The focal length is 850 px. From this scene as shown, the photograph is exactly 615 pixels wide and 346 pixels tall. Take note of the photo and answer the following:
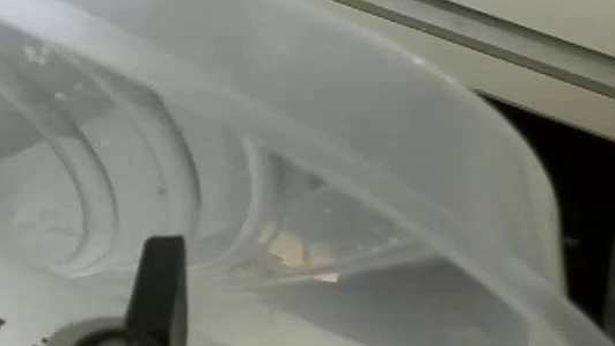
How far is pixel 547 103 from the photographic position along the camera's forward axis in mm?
1419

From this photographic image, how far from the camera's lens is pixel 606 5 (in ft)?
4.259

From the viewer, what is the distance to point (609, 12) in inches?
51.32

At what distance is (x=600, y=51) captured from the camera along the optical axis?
133.9 centimetres

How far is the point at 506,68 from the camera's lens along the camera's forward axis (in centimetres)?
140.6
